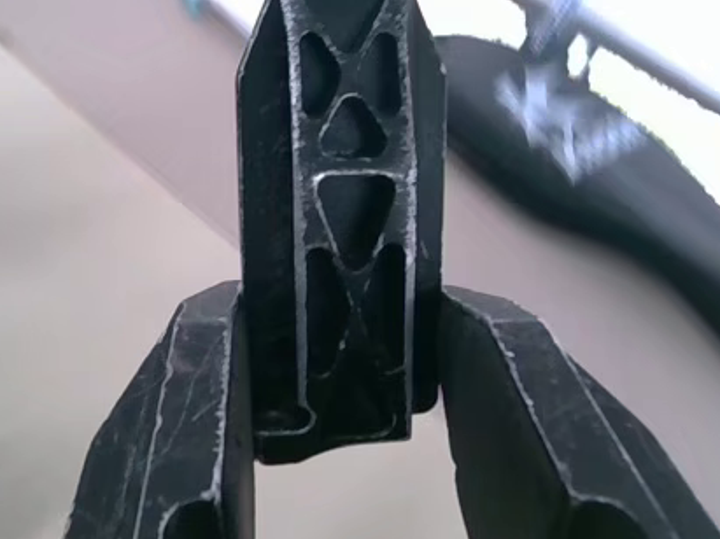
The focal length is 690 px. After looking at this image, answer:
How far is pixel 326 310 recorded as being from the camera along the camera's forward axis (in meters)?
0.088

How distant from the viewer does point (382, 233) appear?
0.087m

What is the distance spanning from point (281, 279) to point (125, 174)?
29.4 centimetres

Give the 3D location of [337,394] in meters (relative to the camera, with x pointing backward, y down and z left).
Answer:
(-0.090, 0.016, 0.003)

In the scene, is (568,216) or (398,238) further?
(568,216)

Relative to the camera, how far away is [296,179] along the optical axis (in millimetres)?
85

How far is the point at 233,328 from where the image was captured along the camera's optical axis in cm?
7.7

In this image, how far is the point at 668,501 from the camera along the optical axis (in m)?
0.063

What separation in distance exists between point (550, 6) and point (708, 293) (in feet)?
1.353

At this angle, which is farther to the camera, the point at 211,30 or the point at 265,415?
the point at 211,30

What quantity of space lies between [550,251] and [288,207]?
0.391 meters

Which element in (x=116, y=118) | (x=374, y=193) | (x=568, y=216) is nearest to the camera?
(x=374, y=193)

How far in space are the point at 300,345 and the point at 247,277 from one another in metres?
0.011

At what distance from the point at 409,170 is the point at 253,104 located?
21 mm

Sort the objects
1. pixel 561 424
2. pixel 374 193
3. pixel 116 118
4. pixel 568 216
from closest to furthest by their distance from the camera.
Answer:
pixel 561 424, pixel 374 193, pixel 116 118, pixel 568 216

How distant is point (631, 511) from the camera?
0.061m

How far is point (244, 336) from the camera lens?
8.2 cm

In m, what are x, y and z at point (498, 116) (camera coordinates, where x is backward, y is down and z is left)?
(-0.480, -0.105, -0.095)

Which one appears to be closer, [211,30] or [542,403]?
[542,403]

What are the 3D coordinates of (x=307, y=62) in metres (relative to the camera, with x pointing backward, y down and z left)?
(-0.085, -0.026, 0.007)

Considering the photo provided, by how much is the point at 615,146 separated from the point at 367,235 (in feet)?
1.557

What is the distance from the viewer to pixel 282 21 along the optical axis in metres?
0.085

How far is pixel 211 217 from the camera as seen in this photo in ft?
1.163
